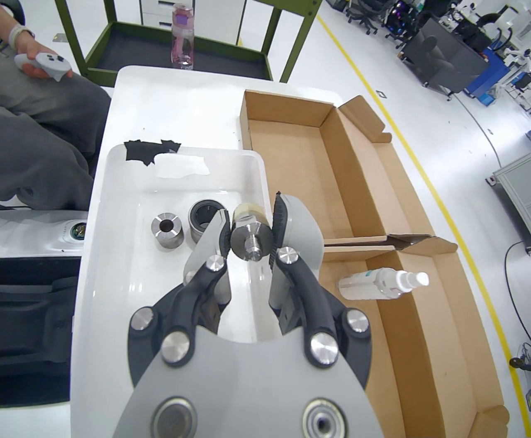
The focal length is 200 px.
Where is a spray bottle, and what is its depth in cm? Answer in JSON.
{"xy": [380, 283], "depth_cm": 25.1}
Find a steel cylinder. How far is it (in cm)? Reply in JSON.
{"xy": [166, 232], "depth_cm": 27.6}
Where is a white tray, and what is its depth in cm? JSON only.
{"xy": [100, 256], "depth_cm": 22.9}
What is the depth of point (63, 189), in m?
0.453
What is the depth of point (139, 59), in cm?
71.5
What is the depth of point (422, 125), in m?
2.059
